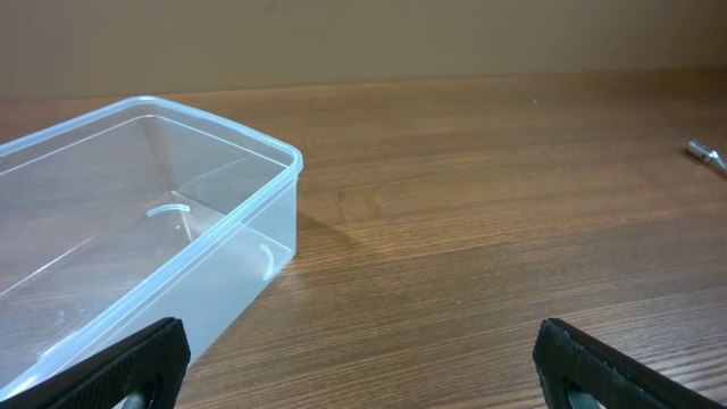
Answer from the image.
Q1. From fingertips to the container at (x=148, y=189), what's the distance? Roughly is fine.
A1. approx. 34 centimeters

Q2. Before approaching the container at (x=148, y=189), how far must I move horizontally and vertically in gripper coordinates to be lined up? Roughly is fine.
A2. left: 21 centimeters; down: 7 centimeters

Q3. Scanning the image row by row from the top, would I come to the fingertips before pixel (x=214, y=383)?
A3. yes

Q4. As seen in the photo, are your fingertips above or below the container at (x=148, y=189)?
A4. below

